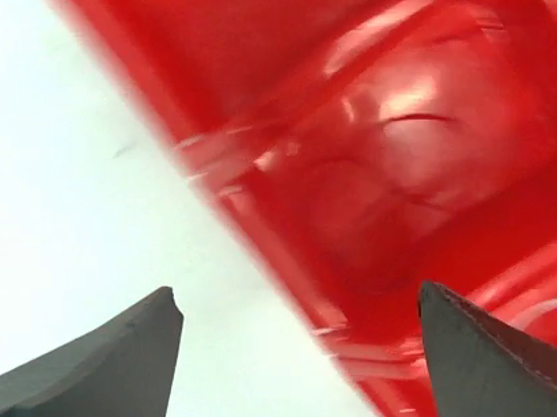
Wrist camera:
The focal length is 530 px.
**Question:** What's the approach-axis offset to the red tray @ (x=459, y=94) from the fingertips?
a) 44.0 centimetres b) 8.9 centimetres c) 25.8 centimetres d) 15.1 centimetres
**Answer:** d) 15.1 centimetres

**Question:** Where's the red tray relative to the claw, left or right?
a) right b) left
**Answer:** a) right

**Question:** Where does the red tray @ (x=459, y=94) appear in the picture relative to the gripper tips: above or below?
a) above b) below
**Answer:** a) above

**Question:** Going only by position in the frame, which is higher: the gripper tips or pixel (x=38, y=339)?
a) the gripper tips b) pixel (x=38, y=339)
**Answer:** a) the gripper tips

